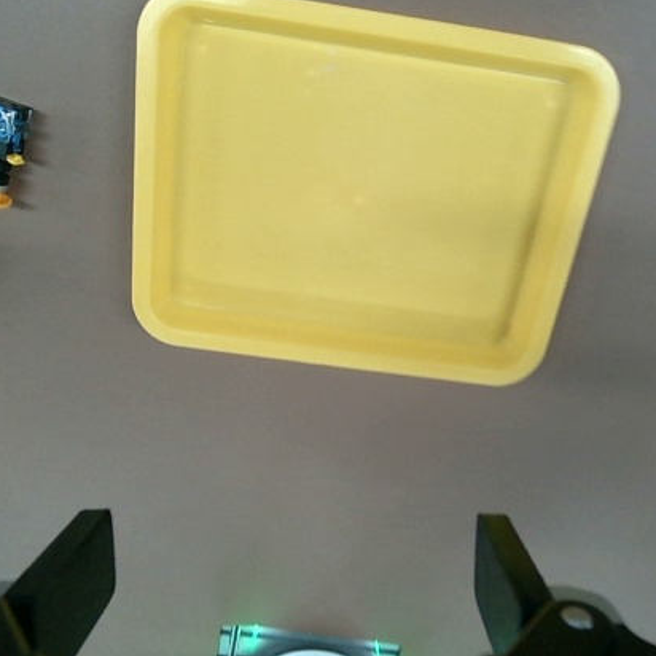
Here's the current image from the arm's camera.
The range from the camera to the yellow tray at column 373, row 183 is 47.6 cm.
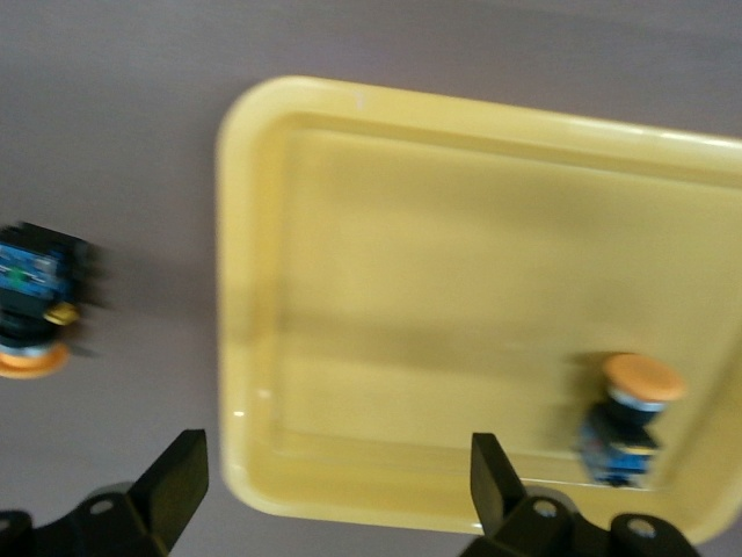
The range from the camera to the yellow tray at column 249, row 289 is 22.9 cm.
